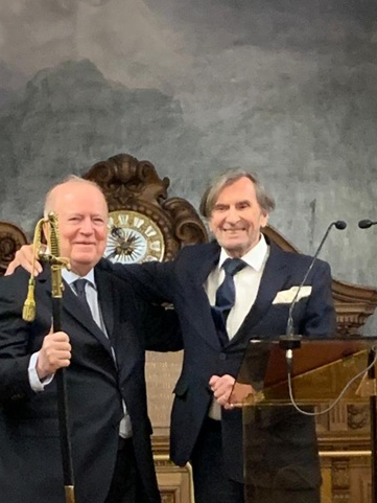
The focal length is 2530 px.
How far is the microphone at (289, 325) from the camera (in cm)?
471.4
